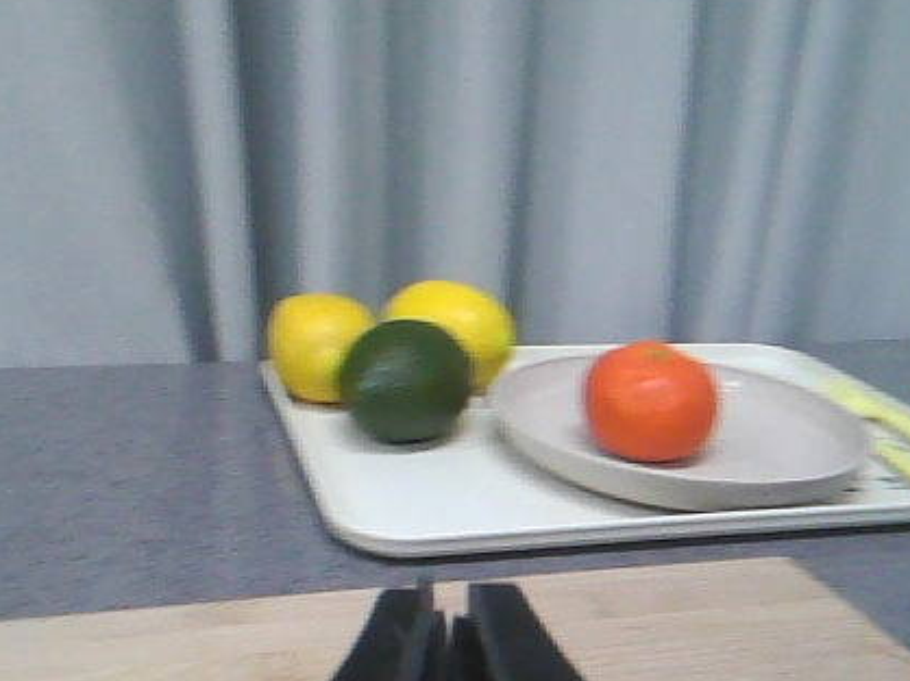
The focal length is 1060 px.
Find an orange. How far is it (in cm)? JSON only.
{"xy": [652, 394], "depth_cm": 53.7}
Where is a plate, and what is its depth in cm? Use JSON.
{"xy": [782, 449], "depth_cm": 60.4}
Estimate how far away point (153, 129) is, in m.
0.645
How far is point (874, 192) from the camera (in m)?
0.832
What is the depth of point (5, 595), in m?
0.412
